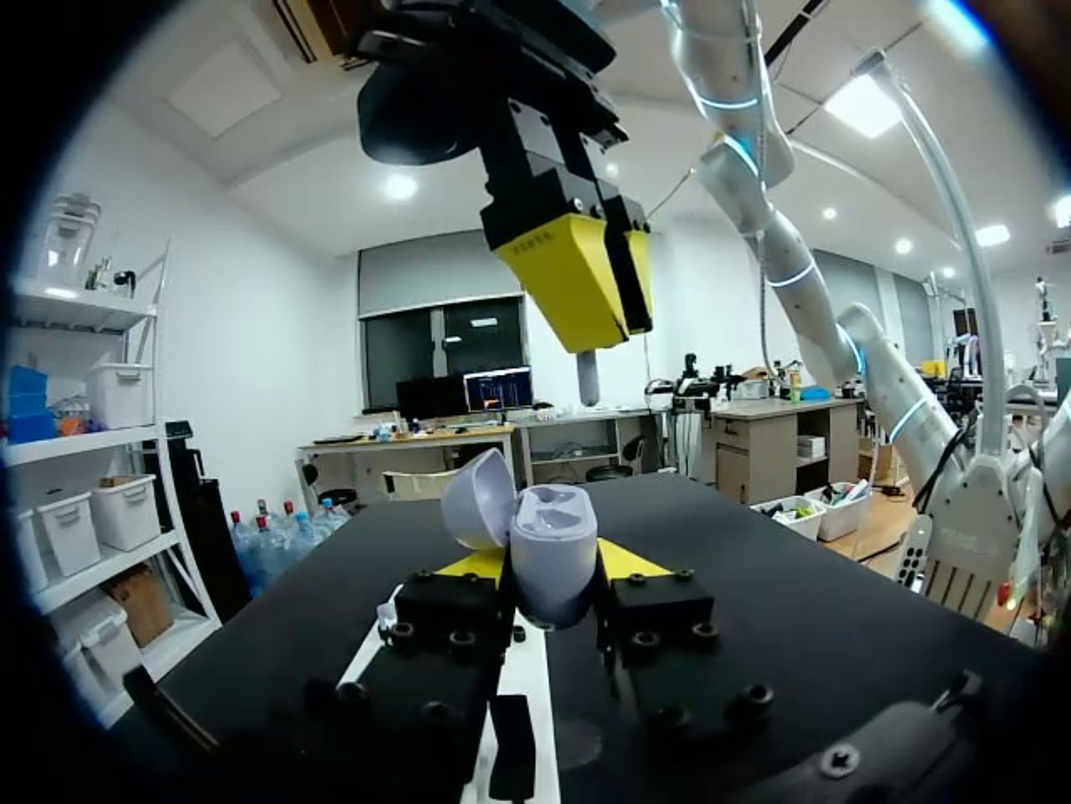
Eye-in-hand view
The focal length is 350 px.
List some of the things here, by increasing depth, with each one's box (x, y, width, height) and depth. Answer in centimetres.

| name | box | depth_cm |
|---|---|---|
| white storage bin | [751, 496, 76, 45] | 125.2 |
| wooden desk | [296, 424, 219, 87] | 219.8 |
| computer monitor | [397, 374, 72, 46] | 258.3 |
| computer monitor | [464, 367, 68, 45] | 265.0 |

